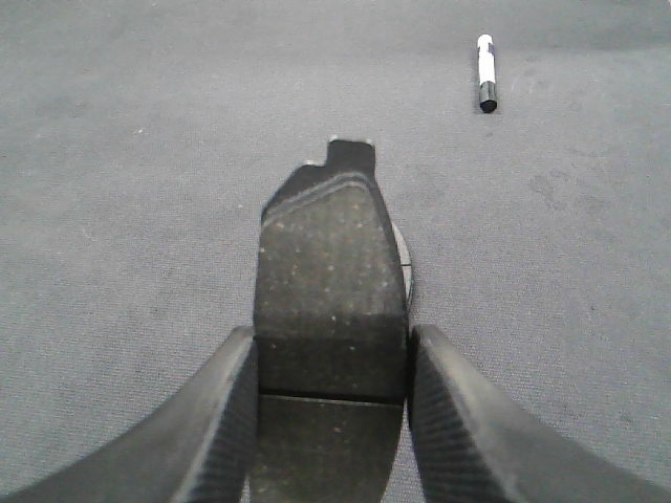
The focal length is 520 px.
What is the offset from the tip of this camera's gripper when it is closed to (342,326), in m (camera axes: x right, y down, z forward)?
(0.002, -0.010, -0.007)

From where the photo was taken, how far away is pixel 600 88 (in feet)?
1.80

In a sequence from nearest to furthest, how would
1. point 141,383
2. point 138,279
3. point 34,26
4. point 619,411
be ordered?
1. point 619,411
2. point 141,383
3. point 138,279
4. point 34,26

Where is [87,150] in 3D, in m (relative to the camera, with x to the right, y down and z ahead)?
(-0.265, -0.090, 0.559)

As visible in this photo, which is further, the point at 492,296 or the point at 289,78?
the point at 289,78

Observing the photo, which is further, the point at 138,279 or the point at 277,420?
the point at 138,279

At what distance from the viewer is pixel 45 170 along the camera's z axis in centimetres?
54.3

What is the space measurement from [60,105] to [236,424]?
64.5 cm

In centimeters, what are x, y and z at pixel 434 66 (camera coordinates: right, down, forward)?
(11.6, -19.6, 60.7)

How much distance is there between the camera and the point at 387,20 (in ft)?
2.27

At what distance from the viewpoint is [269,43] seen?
2.233 ft

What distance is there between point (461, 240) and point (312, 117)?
0.23m

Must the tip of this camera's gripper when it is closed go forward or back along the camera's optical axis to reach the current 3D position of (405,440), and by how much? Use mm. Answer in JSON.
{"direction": "forward", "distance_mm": 205}

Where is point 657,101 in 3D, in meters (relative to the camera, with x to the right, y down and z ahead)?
(0.324, -0.134, 0.524)

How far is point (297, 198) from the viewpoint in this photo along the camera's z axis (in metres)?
0.13

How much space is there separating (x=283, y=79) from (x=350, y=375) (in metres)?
0.55

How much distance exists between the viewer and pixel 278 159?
0.52 metres

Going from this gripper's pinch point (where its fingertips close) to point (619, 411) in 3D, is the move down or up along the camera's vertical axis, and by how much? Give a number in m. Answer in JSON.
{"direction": "down", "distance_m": 0.081}

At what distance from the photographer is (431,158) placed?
498 mm

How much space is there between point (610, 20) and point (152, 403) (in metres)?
0.66

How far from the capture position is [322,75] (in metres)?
0.62

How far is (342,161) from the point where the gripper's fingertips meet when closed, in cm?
5.3

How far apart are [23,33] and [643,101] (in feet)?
2.70

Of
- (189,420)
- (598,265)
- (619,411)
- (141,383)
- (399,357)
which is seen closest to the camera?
(189,420)

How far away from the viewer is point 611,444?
0.32 meters

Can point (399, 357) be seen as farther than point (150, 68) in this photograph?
No

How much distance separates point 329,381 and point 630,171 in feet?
1.46
